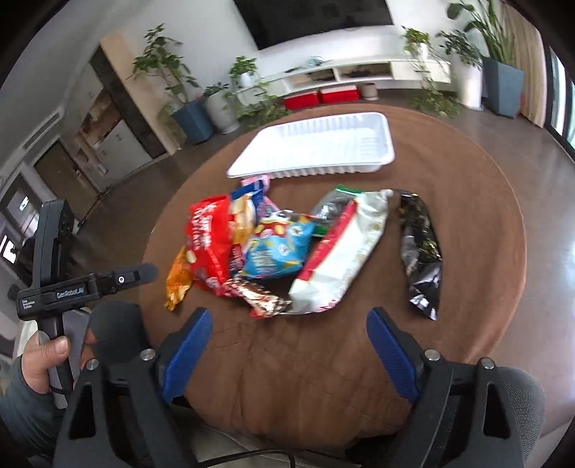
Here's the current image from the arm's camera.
Which half of the photo, right or left, would you crop off to keep the black packet seen at (421,252)?
left
Would the horizontal pixel coordinate of the centre be smaller than that of the black packet seen at (421,252)?
yes
